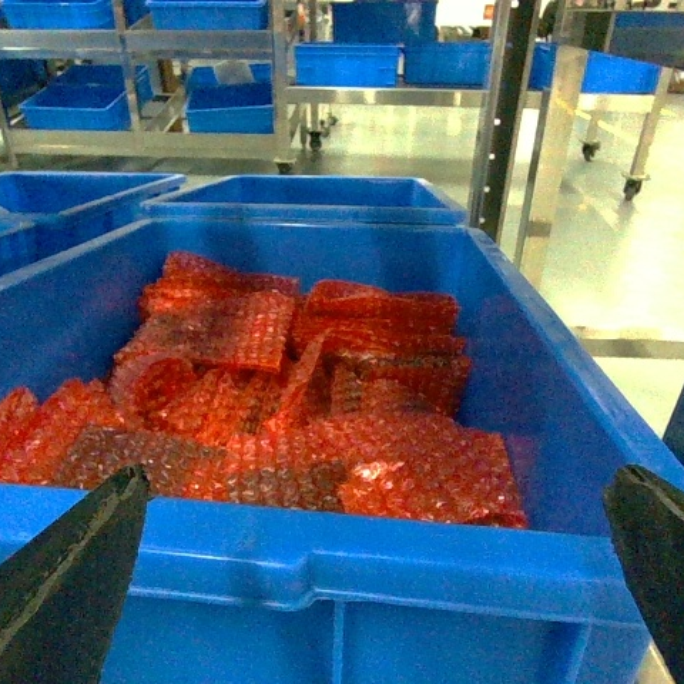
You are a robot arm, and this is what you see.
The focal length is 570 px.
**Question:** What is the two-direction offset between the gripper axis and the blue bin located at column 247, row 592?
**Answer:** left: 2.8 centimeters and down: 5.5 centimeters

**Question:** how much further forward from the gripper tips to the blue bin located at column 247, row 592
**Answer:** 1.9 centimeters

